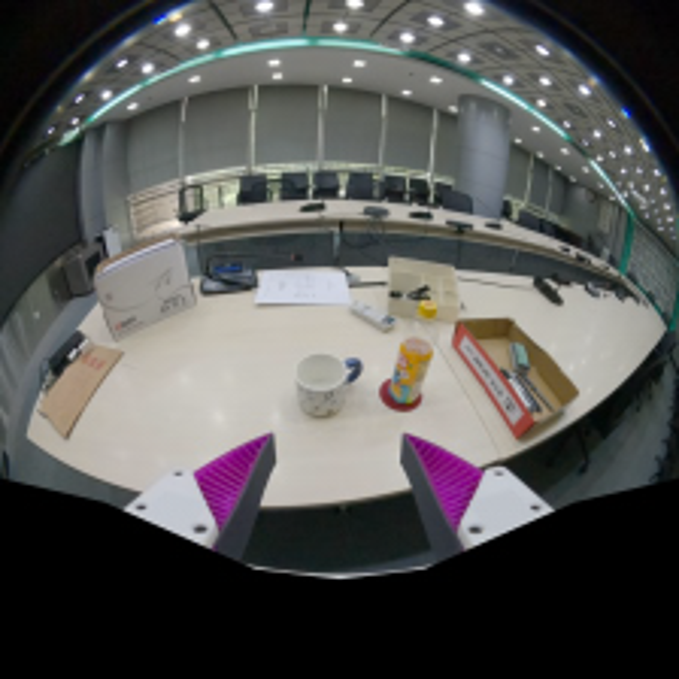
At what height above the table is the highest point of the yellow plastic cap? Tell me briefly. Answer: It reaches 21.5 cm.
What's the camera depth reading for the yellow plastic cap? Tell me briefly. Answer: 38.7 cm or so.
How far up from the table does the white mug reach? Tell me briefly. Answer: I'd say 8.0 cm.
